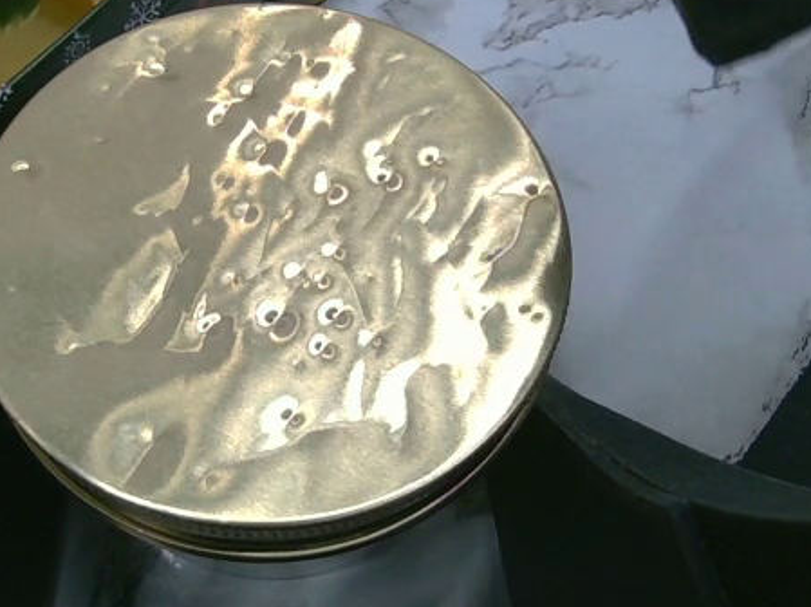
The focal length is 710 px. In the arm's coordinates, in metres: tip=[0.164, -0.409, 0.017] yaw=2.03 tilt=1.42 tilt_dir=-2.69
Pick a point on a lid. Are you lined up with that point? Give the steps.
Lid: pixel (270, 271)
Going straight down, the gripper lands at: (288, 359)
Error right in the image ≈ -0.003 m
Error up in the image ≈ -0.014 m, after correcting for the viewing angle (in raw pixels, the point is above the landing spot)
Image right, in the arm's axes = (cos(yaw), sin(yaw)) = (cos(2.03), sin(2.03)) = (-0.443, 0.896)
Image up, in the arm's axes = (-sin(yaw), cos(yaw)) = (-0.896, -0.443)
Move = error right * image right + error up * image up = -0.003 * (-0.443, 0.896) + (-0.014) * (-0.896, -0.443) = (0.014, 0.004) m
New position = tip + move = (0.164, -0.409) + (0.014, 0.004) = (0.178, -0.405) m
Length of the move = sqrt(0.014^2 + 0.004^2) = 0.015 m
Lined up (within 0.02 m)? 0.015 < 0.02, so yes
